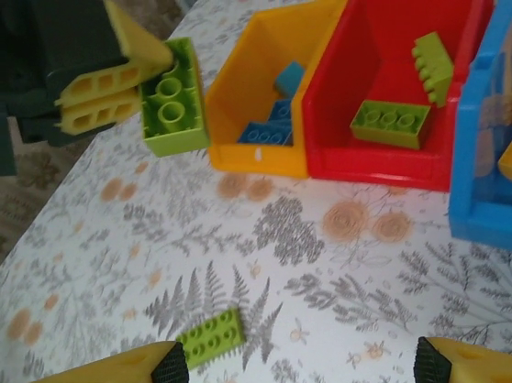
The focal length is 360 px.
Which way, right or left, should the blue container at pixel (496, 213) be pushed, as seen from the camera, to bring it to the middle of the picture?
Left.
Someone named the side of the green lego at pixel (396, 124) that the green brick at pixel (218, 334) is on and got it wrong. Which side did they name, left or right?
Right.
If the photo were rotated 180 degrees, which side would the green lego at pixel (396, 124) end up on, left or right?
Left.
